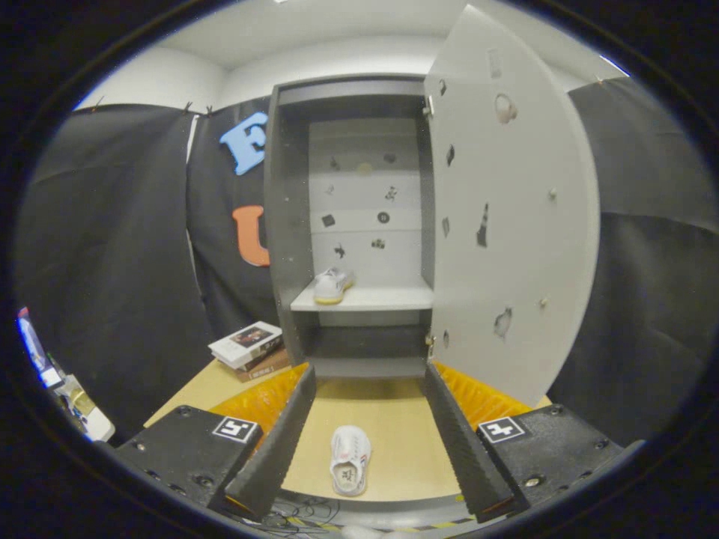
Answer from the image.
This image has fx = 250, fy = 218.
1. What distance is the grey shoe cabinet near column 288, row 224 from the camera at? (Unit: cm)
around 58.3 centimeters
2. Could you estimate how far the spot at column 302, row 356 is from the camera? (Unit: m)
around 0.599 meters
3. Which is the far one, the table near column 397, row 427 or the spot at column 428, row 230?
the spot at column 428, row 230
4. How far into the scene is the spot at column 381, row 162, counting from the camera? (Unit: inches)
around 27.8 inches
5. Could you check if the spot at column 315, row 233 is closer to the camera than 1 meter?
yep
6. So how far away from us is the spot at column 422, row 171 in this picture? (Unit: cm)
around 65.8 centimeters
